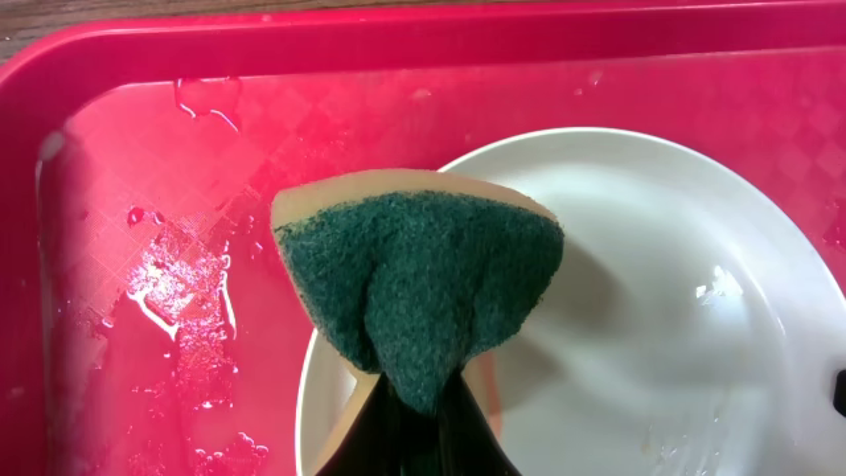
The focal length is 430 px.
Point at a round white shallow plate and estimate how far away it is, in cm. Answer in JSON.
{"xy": [670, 361], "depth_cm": 15.4}
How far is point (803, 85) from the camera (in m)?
0.174
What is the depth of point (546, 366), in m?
0.150
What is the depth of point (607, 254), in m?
0.155
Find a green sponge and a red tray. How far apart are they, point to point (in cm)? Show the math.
Green sponge: at (421, 266), depth ≈ 7.9 cm
Red tray: at (151, 152), depth ≈ 14.6 cm
Difference in the image plane ≈ 9.9 cm
Depth difference = 14.6 − 7.9 = 6.7 cm
Total distance = √(difference in the image plane² + depth difference²) = √(9.9² + 6.7²) = 12.0 cm
